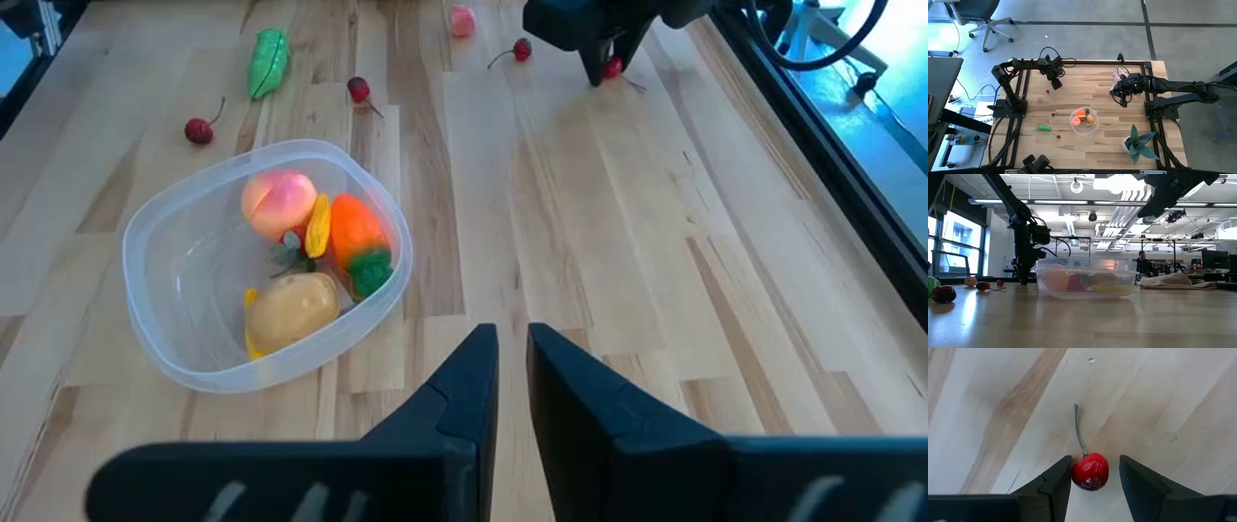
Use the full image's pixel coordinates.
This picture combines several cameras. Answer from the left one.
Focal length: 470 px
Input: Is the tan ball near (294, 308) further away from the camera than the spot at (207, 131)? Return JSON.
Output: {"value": false}
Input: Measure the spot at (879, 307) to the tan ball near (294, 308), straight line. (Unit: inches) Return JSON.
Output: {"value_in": 16.0}
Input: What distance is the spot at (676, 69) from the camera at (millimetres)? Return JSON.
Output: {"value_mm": 496}
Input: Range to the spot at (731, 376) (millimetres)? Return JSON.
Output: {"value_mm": 308}
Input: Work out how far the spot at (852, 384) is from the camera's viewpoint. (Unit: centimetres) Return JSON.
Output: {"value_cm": 30.5}
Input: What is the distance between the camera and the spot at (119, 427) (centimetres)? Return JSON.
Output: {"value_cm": 28.6}
